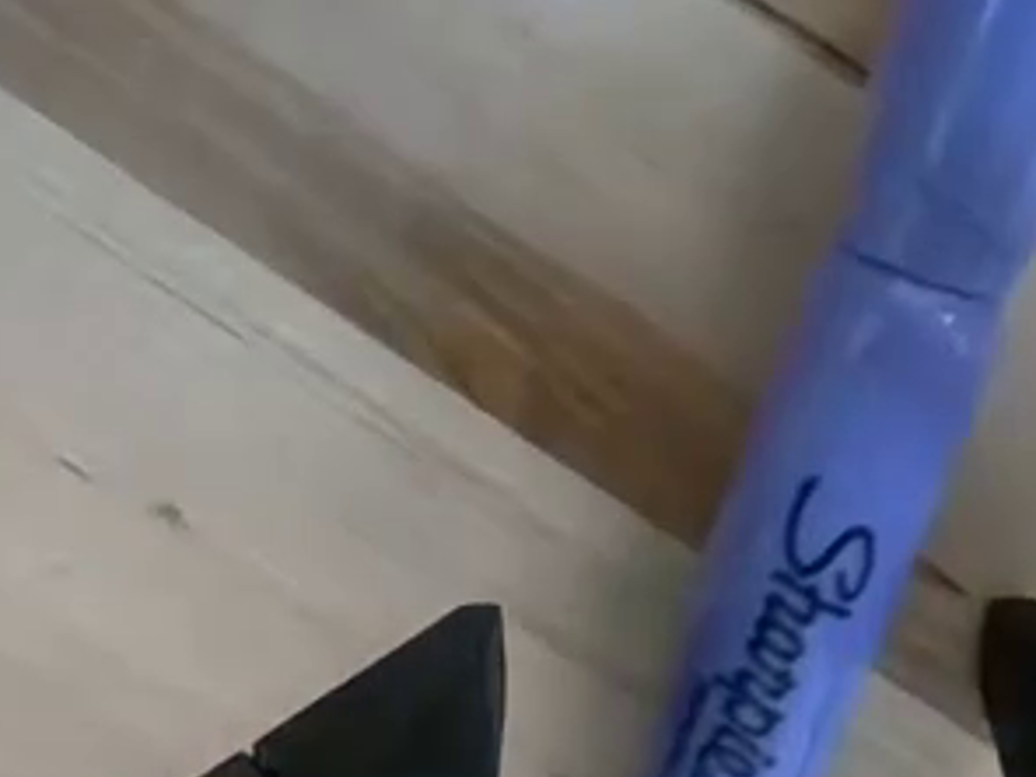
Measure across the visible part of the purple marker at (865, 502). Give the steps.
Real size ≈ 1.5 cm
Endpoints: (748, 462), (930, 525)
Size in pixels = sqrt((930 - 748)^2 + (525 - 462)^2) = 193 px
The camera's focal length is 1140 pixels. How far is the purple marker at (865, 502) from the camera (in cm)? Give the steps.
Depth = focal length * real size / size in pixels = 1140 * 1.5 / 193 = 8.9 cm
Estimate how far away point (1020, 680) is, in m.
0.098
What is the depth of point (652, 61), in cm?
9.4
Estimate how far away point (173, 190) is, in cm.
10.5
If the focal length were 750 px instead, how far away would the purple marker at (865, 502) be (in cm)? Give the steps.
Depth = focal length * real size / size in pixels = 750 * 1.5 / 193 = 5.8 cm
